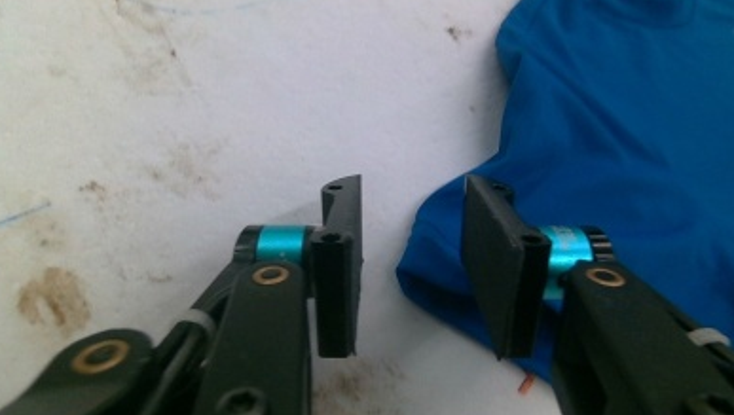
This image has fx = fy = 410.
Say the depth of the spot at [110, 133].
Somewhere near 11.3 centimetres.
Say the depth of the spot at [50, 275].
Somewhere near 9.2 centimetres.
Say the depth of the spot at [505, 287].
Somewhere near 7.8 centimetres.
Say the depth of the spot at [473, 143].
Somewhere near 14.9 centimetres.
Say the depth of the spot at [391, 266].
Somewhere near 11.6 centimetres.
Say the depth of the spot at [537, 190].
Somewhere near 14.1 centimetres.
